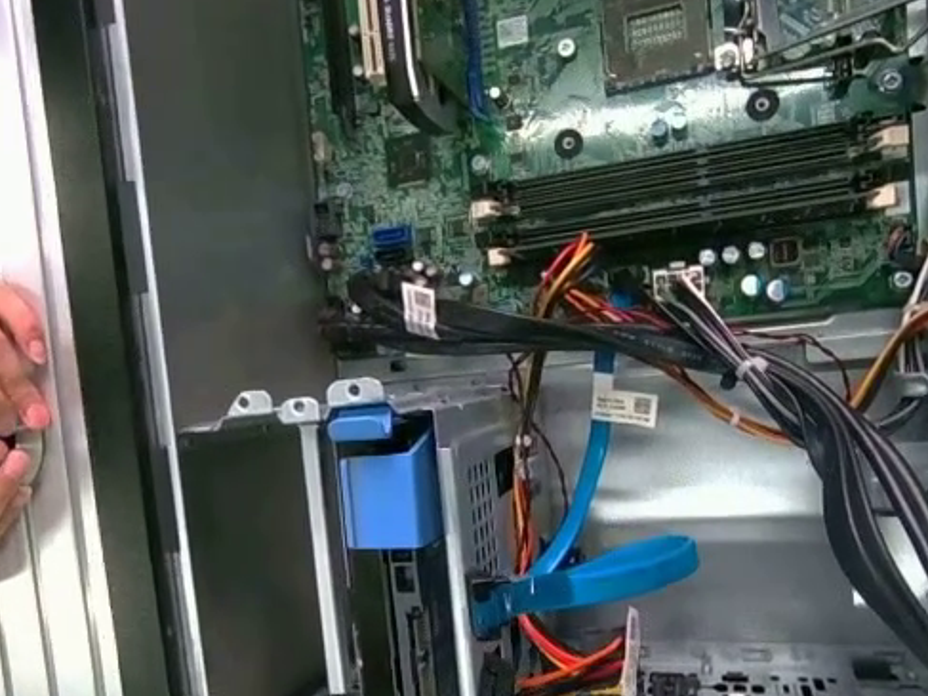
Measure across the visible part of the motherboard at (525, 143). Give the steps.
Real span ≈ 24.0 cm
Edge pixels: (313, 143), (909, 143)
Span in pixels = 909 − 313 = 596 px
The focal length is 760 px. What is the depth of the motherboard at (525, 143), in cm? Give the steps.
Depth = focal length × real span ÷ span in pixels = 760 × 24.0 ÷ 596 = 30.6 cm
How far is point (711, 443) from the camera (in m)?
0.325
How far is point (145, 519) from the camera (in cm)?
21.8
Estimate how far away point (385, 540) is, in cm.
21.0
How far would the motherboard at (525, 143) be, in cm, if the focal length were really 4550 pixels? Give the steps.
Depth = focal length × real span ÷ span in pixels = 4550 × 24.0 ÷ 596 = 183.2 cm
